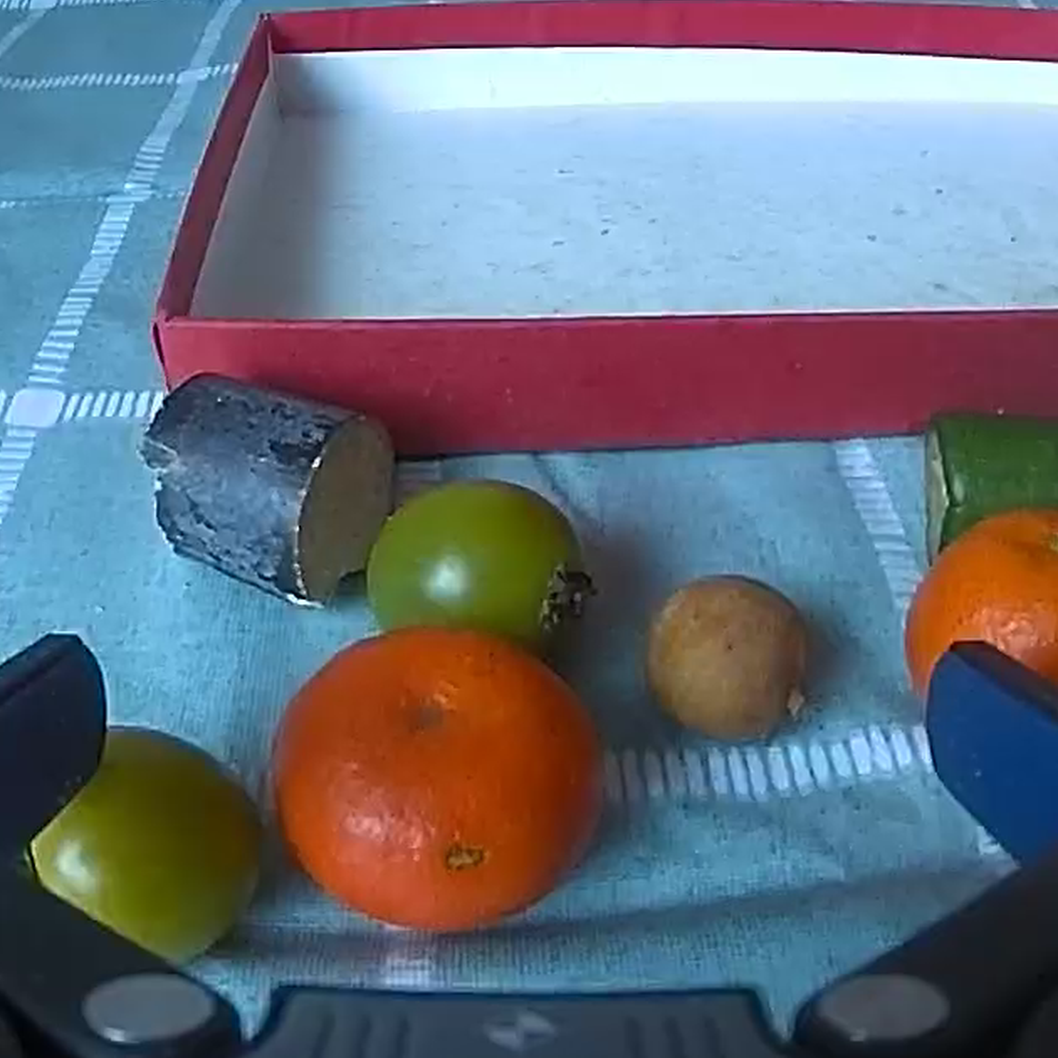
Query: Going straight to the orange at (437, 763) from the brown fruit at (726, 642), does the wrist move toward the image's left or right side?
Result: Left.
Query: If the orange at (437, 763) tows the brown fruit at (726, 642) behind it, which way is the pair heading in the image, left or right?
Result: Left.
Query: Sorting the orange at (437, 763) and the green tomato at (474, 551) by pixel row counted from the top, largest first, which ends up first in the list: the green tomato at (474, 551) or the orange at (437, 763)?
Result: The orange.
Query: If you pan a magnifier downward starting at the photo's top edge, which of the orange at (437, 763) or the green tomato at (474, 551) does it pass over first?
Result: The green tomato.
